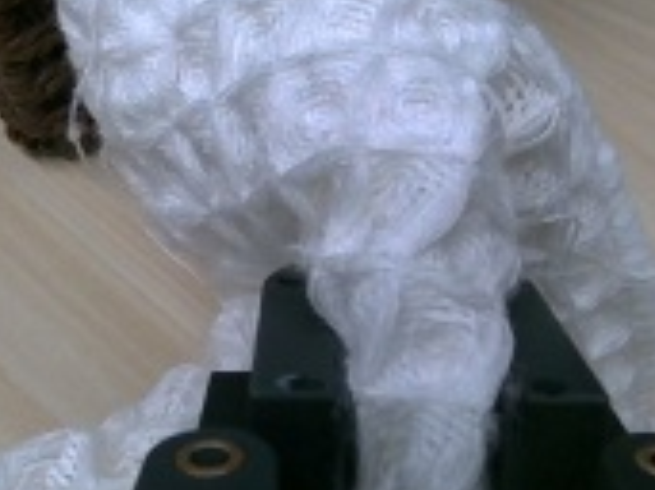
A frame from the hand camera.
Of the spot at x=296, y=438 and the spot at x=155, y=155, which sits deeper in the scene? spot at x=155, y=155
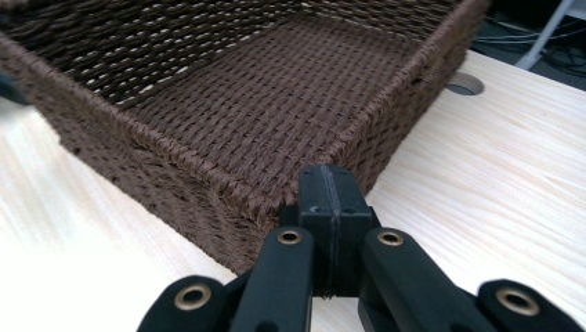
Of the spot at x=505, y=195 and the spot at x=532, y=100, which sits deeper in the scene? spot at x=532, y=100
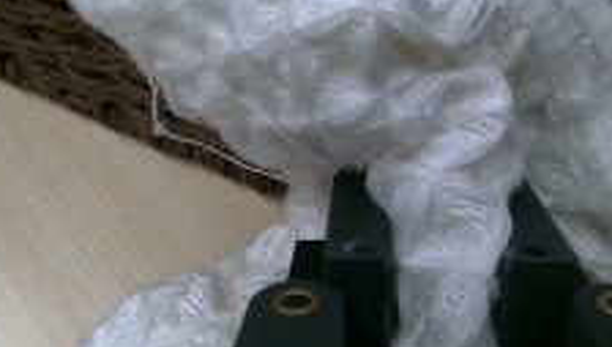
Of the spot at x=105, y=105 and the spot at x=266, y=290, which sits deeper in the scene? spot at x=105, y=105
